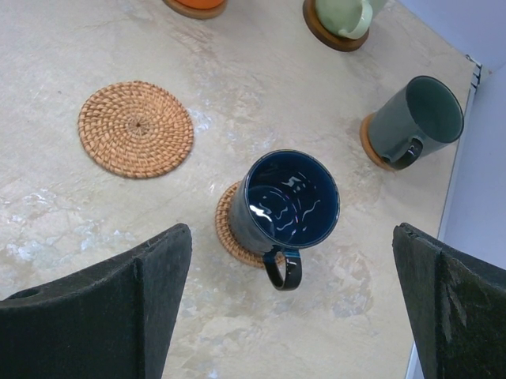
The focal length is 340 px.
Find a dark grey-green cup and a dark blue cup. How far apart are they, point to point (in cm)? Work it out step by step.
Dark grey-green cup: at (416, 125), depth ≈ 38.3 cm
Dark blue cup: at (283, 213), depth ≈ 37.5 cm
Difference in the image plane ≈ 17.7 cm
Depth difference = 38.3 − 37.5 = 0.8 cm
Straight-line distance = √(difference in the image plane² + depth difference²) = √(17.7² + 0.8²) = 17.7 cm
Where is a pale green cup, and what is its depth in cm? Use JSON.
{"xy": [346, 16], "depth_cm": 45.6}
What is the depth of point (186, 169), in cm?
35.9
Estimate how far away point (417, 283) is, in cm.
12.2
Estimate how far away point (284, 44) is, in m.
0.46
